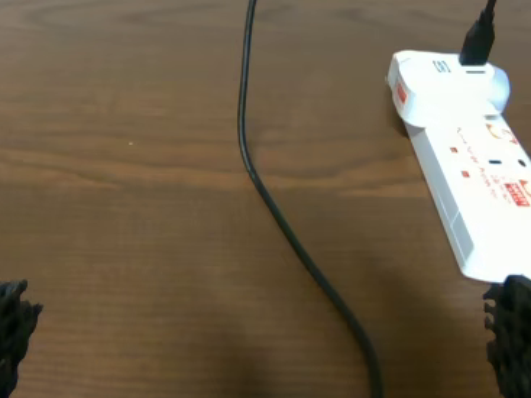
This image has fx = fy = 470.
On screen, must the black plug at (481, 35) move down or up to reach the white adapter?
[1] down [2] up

1

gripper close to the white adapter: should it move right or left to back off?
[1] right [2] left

2

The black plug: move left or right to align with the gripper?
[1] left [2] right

1

